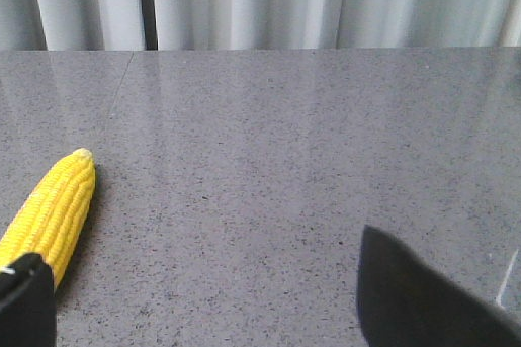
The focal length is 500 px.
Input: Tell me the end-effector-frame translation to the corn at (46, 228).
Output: 11.6 centimeters left, 11.2 centimeters down, 22.2 centimeters forward
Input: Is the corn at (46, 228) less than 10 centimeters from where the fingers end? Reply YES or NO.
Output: NO
